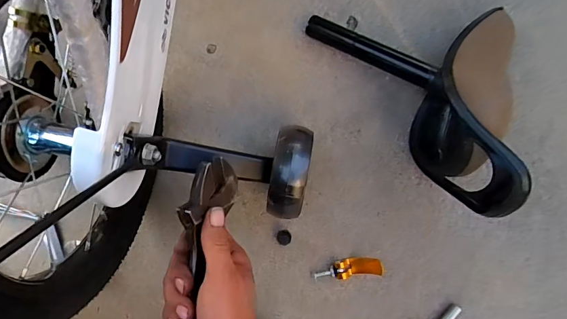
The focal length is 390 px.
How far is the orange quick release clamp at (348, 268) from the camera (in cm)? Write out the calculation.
Opposite edges: (312, 274), (383, 266)
Real size ≈ 8.7 cm
Size in pixels = √((383 − 312)² + (274 − 266)²) = 71 px
Depth = focal length × real size / size in pixels = 390 × 8.7 / 71 = 47.8 cm
